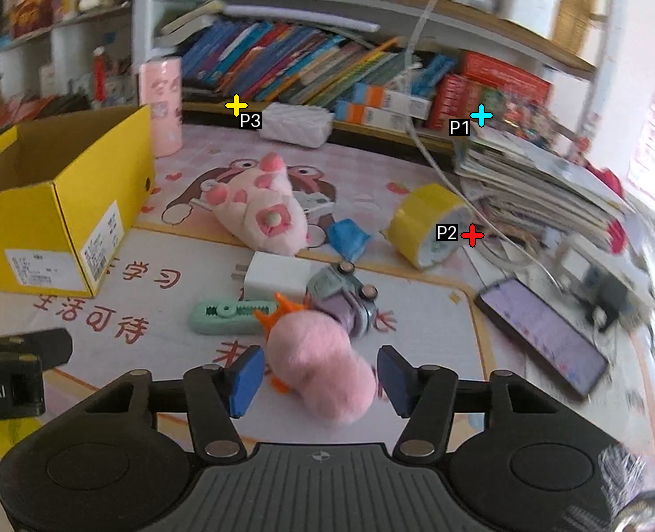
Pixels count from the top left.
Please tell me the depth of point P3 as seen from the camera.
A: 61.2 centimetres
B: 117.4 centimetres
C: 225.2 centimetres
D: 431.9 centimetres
A
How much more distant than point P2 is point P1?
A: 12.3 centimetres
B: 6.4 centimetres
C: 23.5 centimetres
C
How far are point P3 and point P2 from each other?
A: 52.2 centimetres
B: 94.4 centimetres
A
